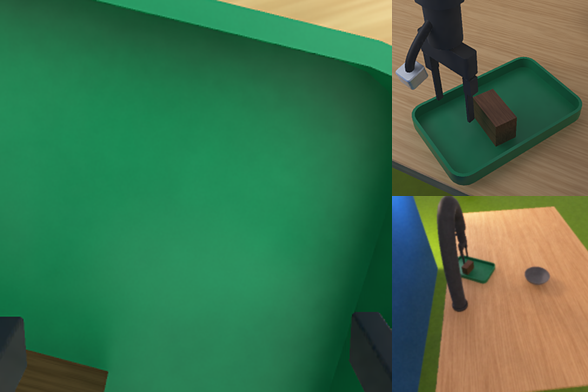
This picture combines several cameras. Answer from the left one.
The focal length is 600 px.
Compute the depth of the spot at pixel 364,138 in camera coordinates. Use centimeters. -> The depth is 15.6 cm.
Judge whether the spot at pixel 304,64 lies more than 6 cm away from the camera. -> Yes
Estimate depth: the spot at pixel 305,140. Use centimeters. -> Depth: 15.5 cm.
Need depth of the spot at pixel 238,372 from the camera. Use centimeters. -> It's about 17.3 cm away.
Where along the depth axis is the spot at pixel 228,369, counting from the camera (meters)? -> It's 0.173 m away.
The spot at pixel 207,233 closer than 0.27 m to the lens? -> Yes
